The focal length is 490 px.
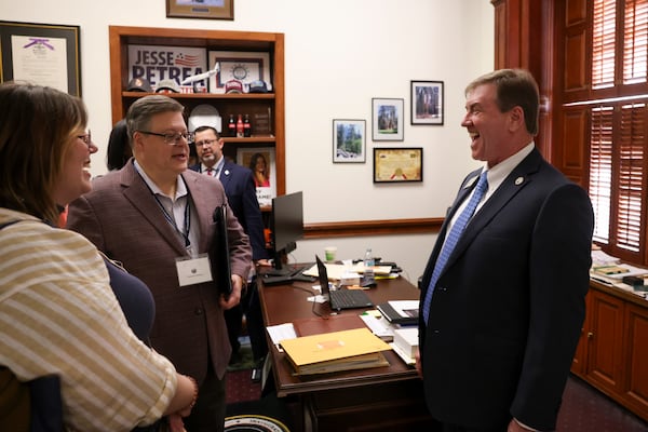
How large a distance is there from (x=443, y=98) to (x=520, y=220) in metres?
3.34

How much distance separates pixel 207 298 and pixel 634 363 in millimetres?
2454

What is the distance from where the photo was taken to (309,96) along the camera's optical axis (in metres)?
4.24

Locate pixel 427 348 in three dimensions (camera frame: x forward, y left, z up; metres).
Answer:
(1.60, -0.34, -0.43)

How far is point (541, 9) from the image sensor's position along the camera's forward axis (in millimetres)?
3664

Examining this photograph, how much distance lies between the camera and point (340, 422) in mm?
1755

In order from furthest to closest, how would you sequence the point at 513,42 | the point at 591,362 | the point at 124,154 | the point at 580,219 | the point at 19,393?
the point at 513,42, the point at 591,362, the point at 124,154, the point at 580,219, the point at 19,393

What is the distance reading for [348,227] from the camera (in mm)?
4398

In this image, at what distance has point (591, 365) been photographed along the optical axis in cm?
313

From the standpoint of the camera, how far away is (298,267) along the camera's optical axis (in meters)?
3.46

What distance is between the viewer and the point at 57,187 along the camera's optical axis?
0.96 m

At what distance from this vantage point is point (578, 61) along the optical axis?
3.51 meters

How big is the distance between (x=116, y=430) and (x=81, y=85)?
3.63 metres

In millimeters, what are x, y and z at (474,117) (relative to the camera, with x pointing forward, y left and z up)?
(1646, -507, 333)

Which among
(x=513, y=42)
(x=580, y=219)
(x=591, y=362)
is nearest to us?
(x=580, y=219)

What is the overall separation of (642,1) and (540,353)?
2695 millimetres

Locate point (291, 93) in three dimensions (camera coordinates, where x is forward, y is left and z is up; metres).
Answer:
(4.20, 0.28, 1.05)

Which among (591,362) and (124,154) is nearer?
(124,154)

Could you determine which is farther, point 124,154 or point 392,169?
point 392,169

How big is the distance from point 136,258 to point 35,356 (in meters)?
0.85

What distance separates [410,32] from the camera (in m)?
4.38

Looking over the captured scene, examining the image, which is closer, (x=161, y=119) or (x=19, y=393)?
(x=19, y=393)

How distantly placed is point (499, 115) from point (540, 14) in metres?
2.62
